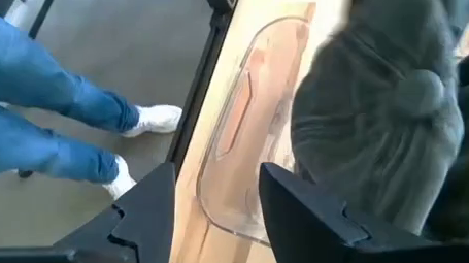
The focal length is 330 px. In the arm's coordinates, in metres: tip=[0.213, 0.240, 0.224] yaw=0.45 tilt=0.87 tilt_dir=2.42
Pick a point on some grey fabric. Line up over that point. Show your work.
Grey fabric: at (377, 59)
Going straight down, the gripper lands at: (304, 231)
Error right in the picture ≈ 0.063 m
Error up in the picture ≈ 0.066 m
Picture right, in the arm's axes = (cos(yaw), sin(yaw)) = (cos(0.45), sin(0.45)) = (0.900, 0.435)
Picture up, in the arm's axes = (-sin(yaw), cos(yaw)) = (-0.435, 0.900)
Move = error right × picture right + error up × picture up = 0.063 × (0.900, 0.435) + 0.066 × (-0.435, 0.900) = (0.028, 0.087) m
Target = tip + move = (0.213, 0.240) + (0.028, 0.087) = (0.241, 0.327) m
Distance to move = √(0.028² + 0.087²) = 0.091 m
Lined up to begin with (within 0.02 m)? 0.091 ≥ 0.02, so no
